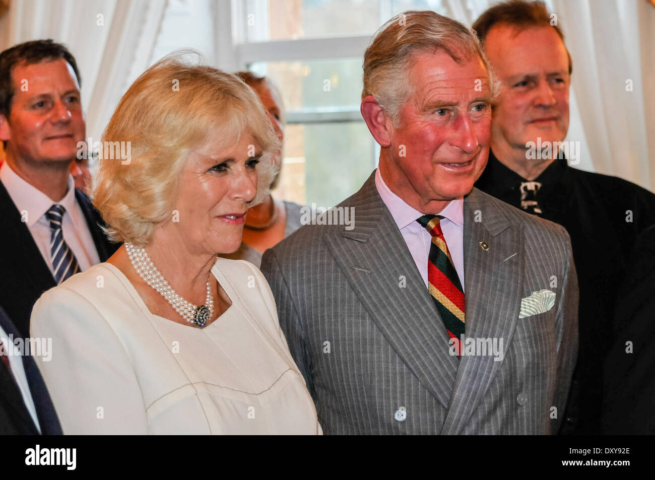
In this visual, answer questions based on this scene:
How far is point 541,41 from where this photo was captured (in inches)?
101

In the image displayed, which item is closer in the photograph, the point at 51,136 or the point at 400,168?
the point at 400,168

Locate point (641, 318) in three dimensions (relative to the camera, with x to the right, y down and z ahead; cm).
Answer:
(76, 19, 178)

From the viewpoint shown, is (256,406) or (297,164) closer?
(256,406)

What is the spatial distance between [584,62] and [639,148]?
1.66ft

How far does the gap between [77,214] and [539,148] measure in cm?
173

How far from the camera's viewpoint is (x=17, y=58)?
9.15 ft

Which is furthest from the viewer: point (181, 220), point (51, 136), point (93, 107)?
point (93, 107)

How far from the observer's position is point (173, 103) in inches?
66.3

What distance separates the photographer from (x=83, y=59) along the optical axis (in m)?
4.05

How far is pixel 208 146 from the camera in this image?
171 centimetres

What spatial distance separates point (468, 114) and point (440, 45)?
7.4 inches

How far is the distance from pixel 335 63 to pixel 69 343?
126 inches

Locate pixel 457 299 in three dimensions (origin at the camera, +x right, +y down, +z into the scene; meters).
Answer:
(0.33, 0.15, 1.89)

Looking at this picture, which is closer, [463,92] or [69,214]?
[463,92]

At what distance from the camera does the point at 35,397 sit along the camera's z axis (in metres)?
1.57

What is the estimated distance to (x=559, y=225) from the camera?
80.7 inches

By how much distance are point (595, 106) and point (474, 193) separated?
6.25ft

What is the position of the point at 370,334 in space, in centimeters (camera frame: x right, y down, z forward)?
(11, 24, 185)

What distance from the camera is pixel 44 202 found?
2.72 metres

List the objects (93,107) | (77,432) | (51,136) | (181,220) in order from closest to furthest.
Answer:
(77,432), (181,220), (51,136), (93,107)

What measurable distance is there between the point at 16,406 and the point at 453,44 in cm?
132

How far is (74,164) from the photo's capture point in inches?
133
